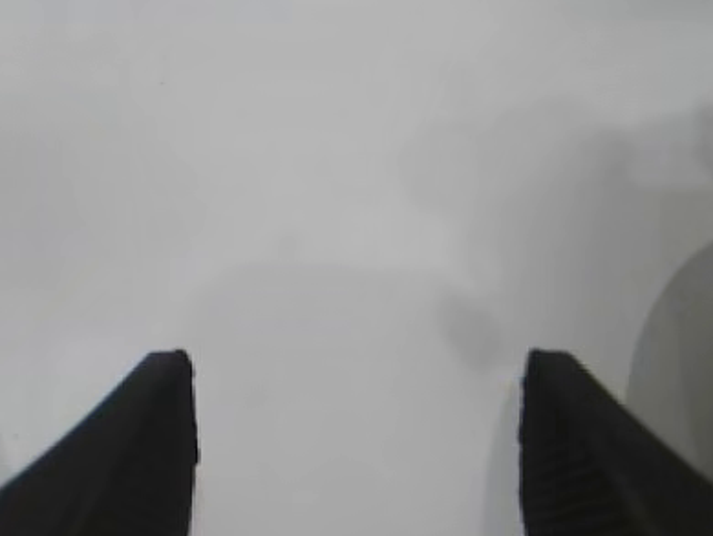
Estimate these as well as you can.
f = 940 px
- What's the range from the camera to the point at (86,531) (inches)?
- 3.2 inches
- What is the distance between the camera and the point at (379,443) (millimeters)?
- 278 millimeters
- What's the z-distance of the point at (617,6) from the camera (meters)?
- 0.397 meters
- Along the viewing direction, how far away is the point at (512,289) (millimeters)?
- 319 millimeters
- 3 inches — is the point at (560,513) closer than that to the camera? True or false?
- False
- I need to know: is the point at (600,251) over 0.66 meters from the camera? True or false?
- False
